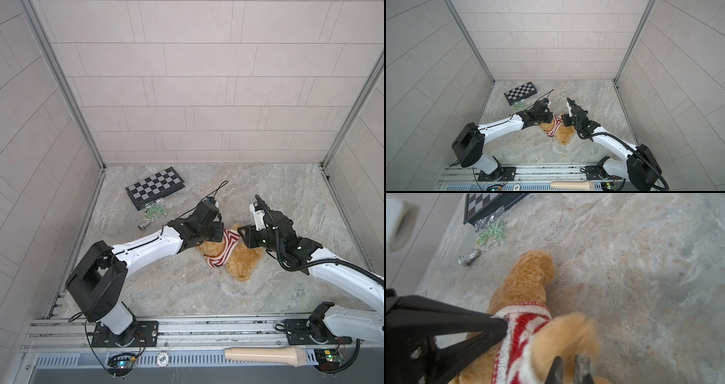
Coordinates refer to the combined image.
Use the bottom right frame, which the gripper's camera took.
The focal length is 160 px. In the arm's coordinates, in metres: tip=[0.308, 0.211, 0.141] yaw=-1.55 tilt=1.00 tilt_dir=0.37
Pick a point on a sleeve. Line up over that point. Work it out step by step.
Sleeve: at (519, 332)
Spot straight below the gripper: (563, 365)
Gap right in the picture: about -0.055 m
Gap up in the picture: about 0.022 m
Picture right, in the arm's axes = (cos(yaw), sin(yaw)) = (cos(-1.55), sin(-1.55)) = (0.021, -1.000)
Picture up, in the arm's axes = (-sin(yaw), cos(yaw)) = (1.000, 0.021)
Move = gap right * picture right + gap up * picture up = -0.055 * (0.021, -1.000) + 0.022 * (1.000, 0.021) = (0.021, 0.055) m
Goal = tip + move = (0.308, 0.211) + (0.021, 0.055) = (0.329, 0.266) m
Distance to move = sqrt(0.021^2 + 0.055^2) = 0.059 m
Lined up before moving (within 0.02 m)? 0.059 >= 0.02, so no
